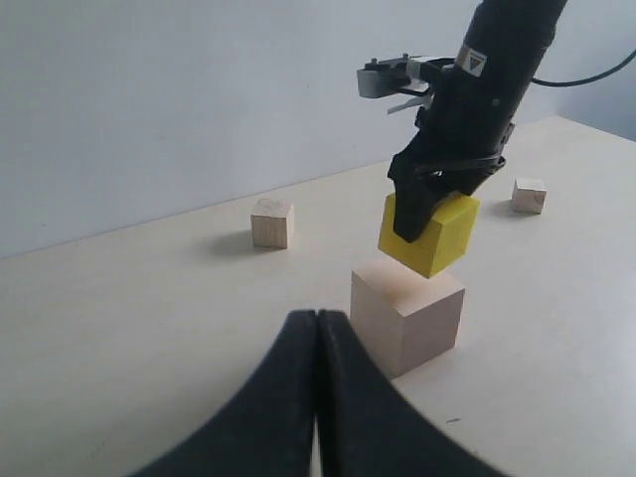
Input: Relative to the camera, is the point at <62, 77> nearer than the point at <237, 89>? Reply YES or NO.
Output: YES
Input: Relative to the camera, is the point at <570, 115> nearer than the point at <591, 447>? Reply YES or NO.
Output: NO
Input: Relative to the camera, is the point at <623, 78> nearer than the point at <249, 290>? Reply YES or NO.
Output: NO
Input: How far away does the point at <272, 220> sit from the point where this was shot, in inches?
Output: 25.6
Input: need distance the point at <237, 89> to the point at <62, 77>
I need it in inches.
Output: 8.8
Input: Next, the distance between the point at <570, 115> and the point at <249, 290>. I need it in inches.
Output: 36.4
